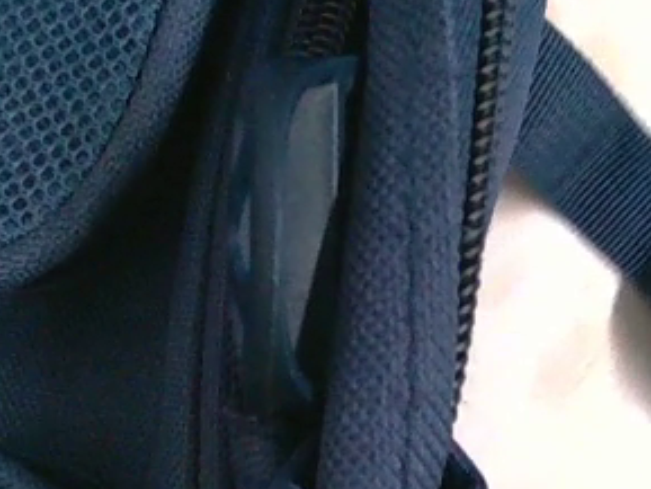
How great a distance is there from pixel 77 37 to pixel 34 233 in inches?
0.85

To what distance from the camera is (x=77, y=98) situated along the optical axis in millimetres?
97

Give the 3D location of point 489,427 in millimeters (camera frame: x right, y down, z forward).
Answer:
(33, 37, 177)

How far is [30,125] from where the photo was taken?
0.316 feet

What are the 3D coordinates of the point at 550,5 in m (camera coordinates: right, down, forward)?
(0.049, -0.051, 0.196)

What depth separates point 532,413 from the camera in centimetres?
17.8

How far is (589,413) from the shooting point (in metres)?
0.18

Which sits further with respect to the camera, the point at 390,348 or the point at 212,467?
the point at 212,467

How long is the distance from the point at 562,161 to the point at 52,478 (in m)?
0.12

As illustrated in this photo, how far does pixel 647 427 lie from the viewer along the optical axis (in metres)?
0.18

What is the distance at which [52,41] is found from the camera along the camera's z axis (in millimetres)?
97

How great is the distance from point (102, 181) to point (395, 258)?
0.04 meters

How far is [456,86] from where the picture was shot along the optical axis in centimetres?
7.0

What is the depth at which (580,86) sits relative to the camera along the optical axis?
7.21 inches

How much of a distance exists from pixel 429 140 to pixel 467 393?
0.12 metres

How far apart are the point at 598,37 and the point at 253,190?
146mm

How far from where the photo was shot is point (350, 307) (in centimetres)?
6.8

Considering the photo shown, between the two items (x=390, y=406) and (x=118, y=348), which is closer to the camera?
(x=390, y=406)

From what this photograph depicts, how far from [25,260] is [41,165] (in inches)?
0.44

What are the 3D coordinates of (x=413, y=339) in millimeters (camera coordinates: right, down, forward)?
(7, 7, 68)
